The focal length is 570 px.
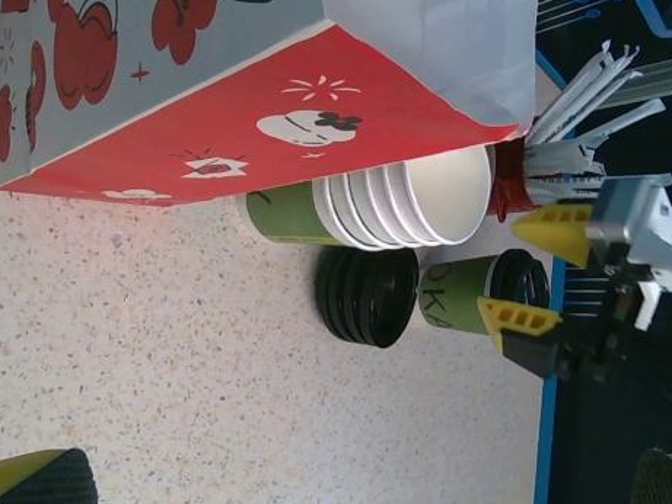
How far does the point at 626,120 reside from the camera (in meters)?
0.57

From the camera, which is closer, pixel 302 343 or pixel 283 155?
pixel 283 155

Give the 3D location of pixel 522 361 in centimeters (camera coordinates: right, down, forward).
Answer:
(12.4, 7.3, 37.1)

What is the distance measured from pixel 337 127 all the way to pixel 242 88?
5.0 cm

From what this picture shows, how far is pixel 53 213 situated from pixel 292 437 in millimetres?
252

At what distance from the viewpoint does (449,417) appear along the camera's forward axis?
626mm

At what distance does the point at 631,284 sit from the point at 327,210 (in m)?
0.18

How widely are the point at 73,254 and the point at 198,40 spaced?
8.83 inches

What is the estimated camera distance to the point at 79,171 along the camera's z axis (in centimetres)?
26.9

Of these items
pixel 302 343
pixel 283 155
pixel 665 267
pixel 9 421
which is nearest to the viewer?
pixel 283 155

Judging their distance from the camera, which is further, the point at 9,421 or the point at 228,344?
the point at 228,344

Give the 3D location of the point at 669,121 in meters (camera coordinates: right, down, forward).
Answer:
(0.503, -0.197, 0.839)

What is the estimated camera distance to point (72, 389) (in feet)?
1.13

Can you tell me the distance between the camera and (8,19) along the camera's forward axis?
313mm

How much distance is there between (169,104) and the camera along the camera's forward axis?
18.9 centimetres

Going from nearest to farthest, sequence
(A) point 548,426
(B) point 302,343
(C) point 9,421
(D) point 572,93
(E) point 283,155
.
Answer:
(E) point 283,155, (C) point 9,421, (B) point 302,343, (D) point 572,93, (A) point 548,426

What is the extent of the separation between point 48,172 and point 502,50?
0.21 metres

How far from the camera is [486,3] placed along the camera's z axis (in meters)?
0.23

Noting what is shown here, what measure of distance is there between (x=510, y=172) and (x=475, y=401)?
0.29 m

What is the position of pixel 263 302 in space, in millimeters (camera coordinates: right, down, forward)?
(-57, 40, 451)

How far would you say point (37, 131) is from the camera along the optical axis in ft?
0.88

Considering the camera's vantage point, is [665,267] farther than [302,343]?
No

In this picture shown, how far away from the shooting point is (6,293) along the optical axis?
0.32 m
